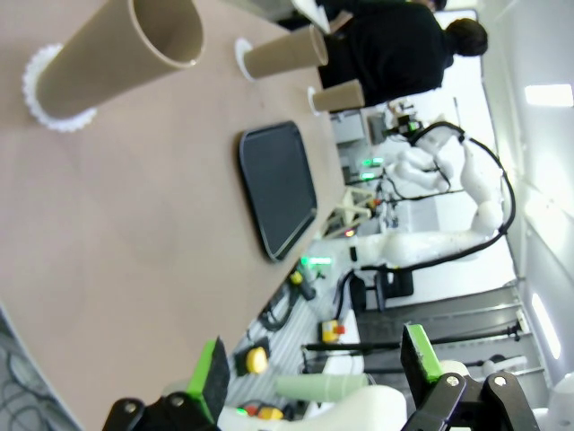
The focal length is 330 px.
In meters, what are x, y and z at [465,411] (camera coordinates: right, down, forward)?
(0.059, 0.063, 0.084)

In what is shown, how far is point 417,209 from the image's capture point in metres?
2.72

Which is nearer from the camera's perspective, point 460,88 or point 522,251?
point 460,88

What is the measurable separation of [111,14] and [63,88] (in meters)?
0.09

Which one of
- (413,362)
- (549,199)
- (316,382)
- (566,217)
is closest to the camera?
(413,362)

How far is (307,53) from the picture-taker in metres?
0.58

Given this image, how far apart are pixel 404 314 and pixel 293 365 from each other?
341.3 centimetres

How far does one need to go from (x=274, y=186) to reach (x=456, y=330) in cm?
393.8

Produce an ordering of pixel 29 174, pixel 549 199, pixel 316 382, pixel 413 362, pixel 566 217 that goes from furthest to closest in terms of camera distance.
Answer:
pixel 549 199, pixel 566 217, pixel 316 382, pixel 29 174, pixel 413 362

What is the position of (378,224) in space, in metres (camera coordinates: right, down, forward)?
(0.771, 0.028, 2.664)

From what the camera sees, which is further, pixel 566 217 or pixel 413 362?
pixel 566 217

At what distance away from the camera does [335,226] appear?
2.40m

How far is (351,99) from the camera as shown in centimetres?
95.4

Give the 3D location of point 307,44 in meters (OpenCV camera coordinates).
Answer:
(0.040, -0.341, 0.570)

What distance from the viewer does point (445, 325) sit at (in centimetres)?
371.1

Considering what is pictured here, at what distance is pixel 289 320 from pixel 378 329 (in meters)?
2.85

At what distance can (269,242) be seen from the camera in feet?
2.09

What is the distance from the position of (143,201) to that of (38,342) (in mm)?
204

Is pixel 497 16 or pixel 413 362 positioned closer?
pixel 413 362

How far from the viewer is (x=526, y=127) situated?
317.6 cm

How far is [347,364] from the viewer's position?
1.34 m

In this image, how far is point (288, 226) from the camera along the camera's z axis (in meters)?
0.73

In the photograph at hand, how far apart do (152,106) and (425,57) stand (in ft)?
4.13
